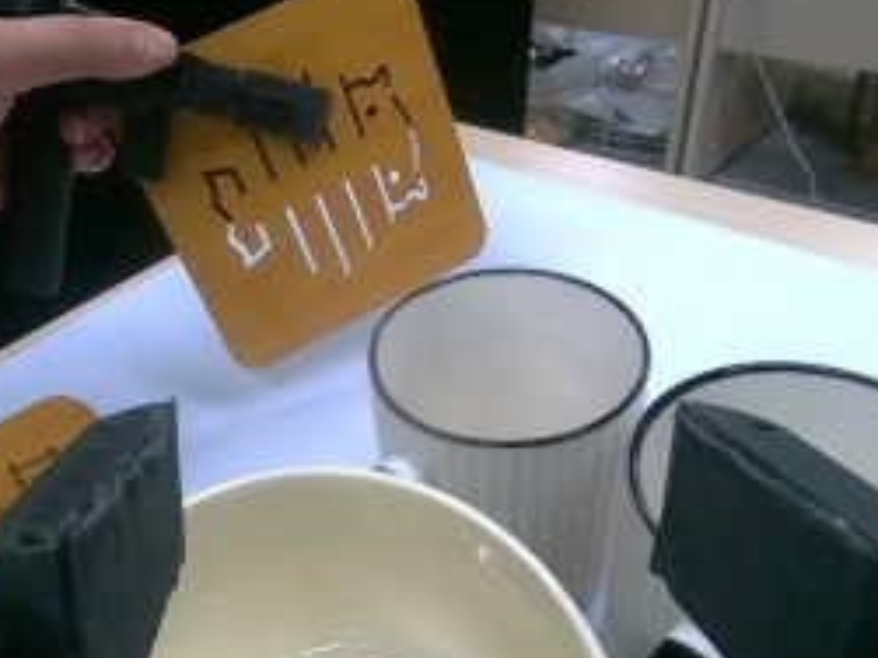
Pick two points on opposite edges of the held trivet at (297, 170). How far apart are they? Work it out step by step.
Actual size ≈ 13.8 cm
Endpoints: (169, 235), (444, 97)
Apparent size = sqrt((444 - 169)^2 + (235 - 97)^2) = 308 px
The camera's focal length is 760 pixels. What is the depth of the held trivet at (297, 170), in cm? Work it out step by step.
Depth = focal length * actual size / apparent size = 760 * 13.8 / 308 = 34.1 cm
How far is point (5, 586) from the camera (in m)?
0.065
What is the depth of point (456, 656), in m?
0.176
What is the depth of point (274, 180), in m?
0.334
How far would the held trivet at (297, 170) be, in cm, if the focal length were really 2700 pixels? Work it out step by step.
Depth = focal length * actual size / apparent size = 2700 * 13.8 / 308 = 121.0 cm
